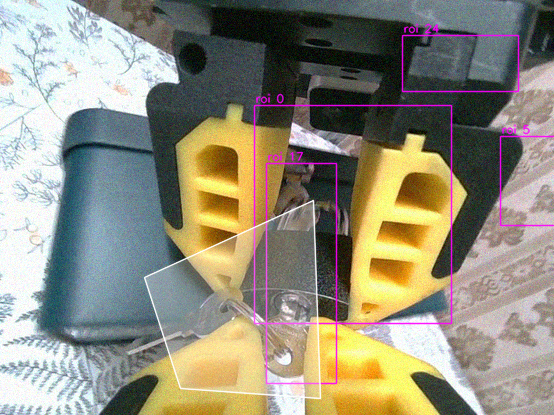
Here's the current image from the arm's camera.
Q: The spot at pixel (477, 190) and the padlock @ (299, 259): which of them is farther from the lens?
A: the padlock @ (299, 259)
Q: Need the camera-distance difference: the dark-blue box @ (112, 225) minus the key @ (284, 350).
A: ~2.3 cm
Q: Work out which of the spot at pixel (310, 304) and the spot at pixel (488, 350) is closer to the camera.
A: the spot at pixel (310, 304)
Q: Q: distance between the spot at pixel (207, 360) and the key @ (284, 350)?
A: ~2.3 cm
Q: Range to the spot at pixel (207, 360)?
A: ~7.1 cm
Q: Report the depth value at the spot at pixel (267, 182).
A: ~9.0 cm
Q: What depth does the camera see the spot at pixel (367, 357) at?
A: ~7.1 cm
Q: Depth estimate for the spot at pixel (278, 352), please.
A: ~8.7 cm
